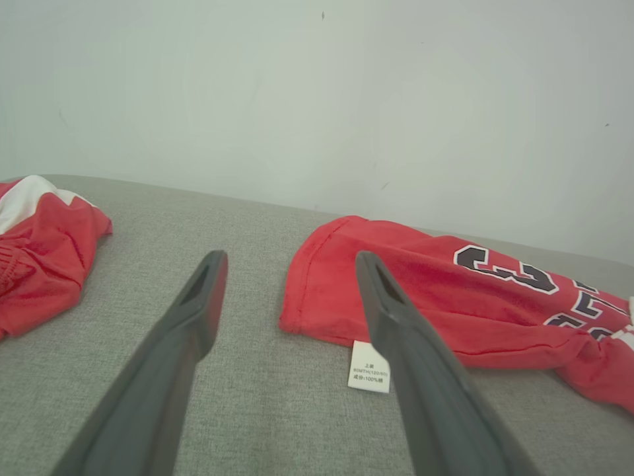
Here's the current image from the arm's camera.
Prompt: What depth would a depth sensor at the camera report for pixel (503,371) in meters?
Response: Estimated at 0.251 meters.

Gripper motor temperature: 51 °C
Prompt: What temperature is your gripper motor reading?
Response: 51 °C

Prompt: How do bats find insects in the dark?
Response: Many bats use echolocation, making high-pitched calls and listening for the echoes.

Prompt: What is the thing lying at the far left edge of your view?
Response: A crumpled red and white cloth

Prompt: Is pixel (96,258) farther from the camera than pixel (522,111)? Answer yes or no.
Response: no

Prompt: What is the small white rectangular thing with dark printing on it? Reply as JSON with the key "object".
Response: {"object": "fabric label"}

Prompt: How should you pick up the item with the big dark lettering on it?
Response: Pinch a raised fold of the fabric gently and lift slowly so it doesn't snag or slip.

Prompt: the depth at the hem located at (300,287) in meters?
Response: About 0.254 meters from the camera.

